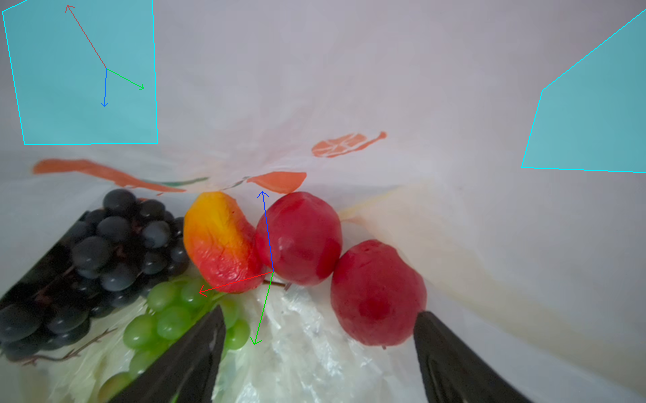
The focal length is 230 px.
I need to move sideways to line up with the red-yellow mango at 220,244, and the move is 2.7 inches to the left.
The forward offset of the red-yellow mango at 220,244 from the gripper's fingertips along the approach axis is 2.5 inches.
